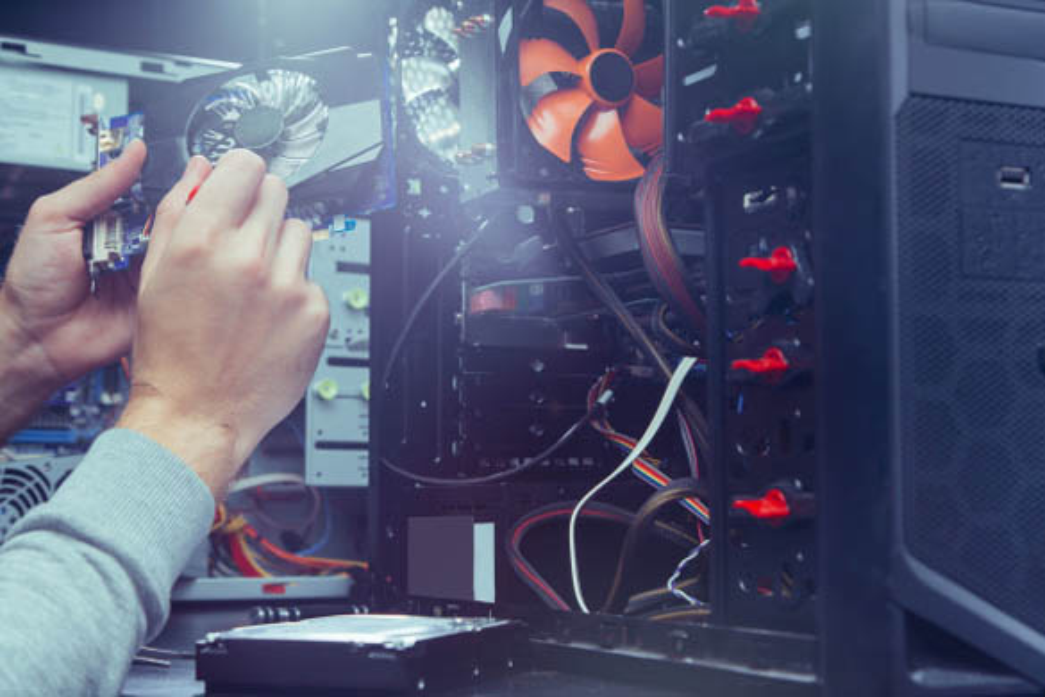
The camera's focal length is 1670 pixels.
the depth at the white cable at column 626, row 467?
44.1 inches

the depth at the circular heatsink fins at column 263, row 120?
40.4 inches

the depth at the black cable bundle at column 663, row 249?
39.6 inches

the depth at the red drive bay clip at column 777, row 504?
33.9 inches

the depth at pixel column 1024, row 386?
32.0 inches

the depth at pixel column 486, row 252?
48.3 inches

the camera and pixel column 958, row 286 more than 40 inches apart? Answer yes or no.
No

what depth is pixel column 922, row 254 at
31.5 inches

